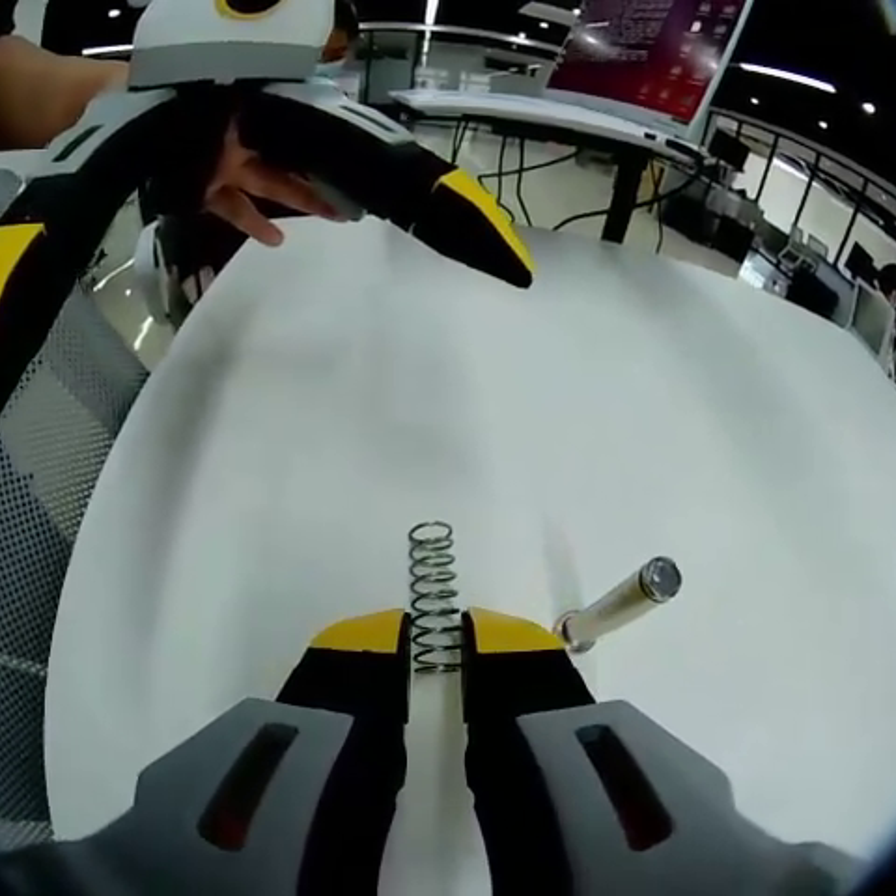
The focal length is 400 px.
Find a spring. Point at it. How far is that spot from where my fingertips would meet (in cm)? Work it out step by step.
Where the fingertips would meet: at (435, 620), depth ≈ 12.5 cm
Spring: at (432, 560), depth ≈ 13.9 cm
Forward = object depth - fingertip depth = 13.9 - 12.5 = 1.4 cm
Right of the fingertips ≈ -0.1 cm
Down from the fingertips ≈ -1.8 cm
Total distance = sqrt(forward^2 + right^2 + down^2) = sqrt(1.4^2 + (-0.1)^2 + (-1.8)^2) = 2.3 cm
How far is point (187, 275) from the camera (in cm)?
76.8
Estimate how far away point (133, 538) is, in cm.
12.9
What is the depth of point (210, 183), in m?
0.13
